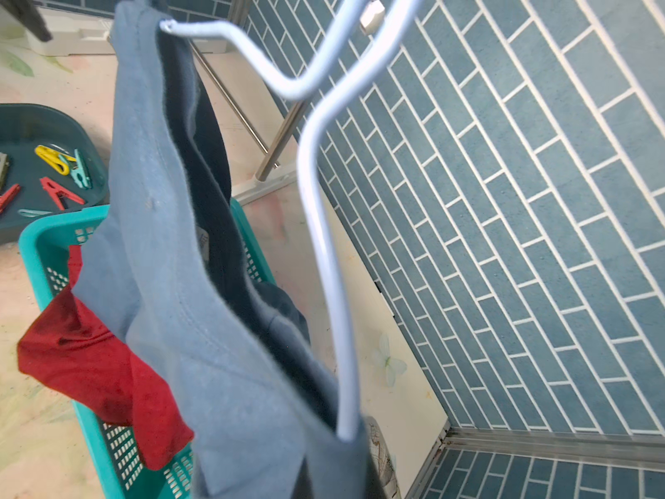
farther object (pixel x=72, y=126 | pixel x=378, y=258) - pixel x=378, y=258
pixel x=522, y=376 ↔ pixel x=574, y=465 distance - 154 mm
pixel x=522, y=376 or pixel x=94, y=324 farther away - pixel x=522, y=376
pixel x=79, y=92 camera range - 506 mm
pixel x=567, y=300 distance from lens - 484 mm
